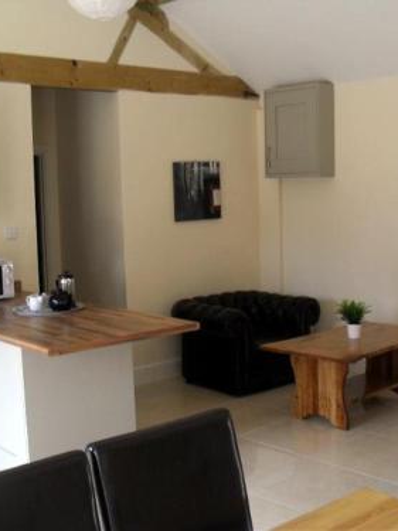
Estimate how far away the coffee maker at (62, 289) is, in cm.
462.5
